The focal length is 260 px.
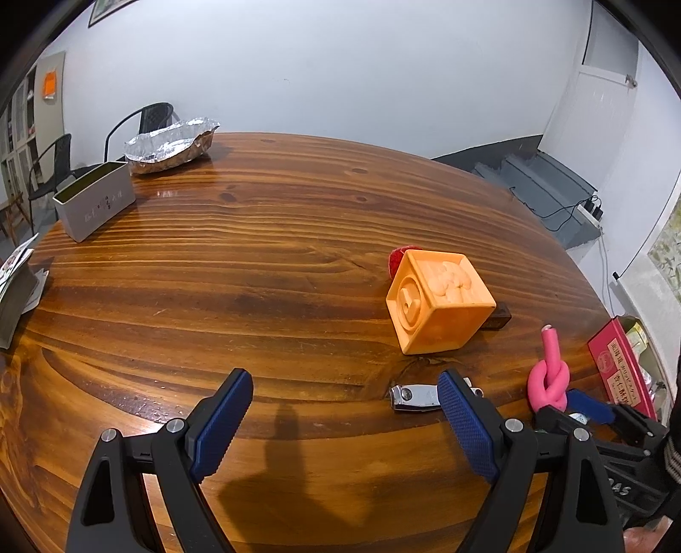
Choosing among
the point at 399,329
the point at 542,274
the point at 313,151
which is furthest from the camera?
the point at 313,151

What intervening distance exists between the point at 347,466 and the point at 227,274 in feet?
0.553

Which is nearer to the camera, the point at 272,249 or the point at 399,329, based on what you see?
the point at 399,329

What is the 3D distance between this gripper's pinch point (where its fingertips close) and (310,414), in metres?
0.039

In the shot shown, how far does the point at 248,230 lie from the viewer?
0.799 ft

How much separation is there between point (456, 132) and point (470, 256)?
168.5 centimetres

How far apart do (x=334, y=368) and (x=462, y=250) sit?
22.9 cm

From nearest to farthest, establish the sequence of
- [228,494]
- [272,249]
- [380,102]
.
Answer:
[228,494]
[272,249]
[380,102]

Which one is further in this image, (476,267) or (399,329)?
(476,267)

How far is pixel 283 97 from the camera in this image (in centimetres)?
126.9

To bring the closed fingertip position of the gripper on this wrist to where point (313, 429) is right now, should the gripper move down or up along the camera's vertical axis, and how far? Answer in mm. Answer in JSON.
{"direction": "down", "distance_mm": 39}

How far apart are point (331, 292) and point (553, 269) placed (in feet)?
1.309

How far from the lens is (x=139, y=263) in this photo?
18.9 cm

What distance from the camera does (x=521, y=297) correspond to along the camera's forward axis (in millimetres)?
263

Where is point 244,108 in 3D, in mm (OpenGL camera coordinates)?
(-665, 1268, -1298)

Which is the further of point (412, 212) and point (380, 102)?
point (380, 102)

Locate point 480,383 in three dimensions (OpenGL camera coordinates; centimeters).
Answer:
(10.4, -6.4, -17.5)

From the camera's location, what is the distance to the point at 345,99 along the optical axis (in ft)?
4.264

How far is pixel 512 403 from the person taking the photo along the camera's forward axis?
167 millimetres

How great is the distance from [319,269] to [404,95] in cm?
168.7

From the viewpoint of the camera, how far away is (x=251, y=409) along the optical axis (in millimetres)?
136

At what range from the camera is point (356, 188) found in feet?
1.152

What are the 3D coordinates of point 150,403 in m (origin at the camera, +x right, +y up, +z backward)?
(-0.119, -0.064, -0.120)

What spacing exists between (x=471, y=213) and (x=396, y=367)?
33.9 cm

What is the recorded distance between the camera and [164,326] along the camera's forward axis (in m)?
0.157

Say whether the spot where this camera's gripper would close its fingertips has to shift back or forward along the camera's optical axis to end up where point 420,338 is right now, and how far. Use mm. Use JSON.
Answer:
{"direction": "forward", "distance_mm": 38}

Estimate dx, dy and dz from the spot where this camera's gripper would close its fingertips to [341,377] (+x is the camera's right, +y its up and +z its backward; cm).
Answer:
(-0.2, -1.4, -3.2)
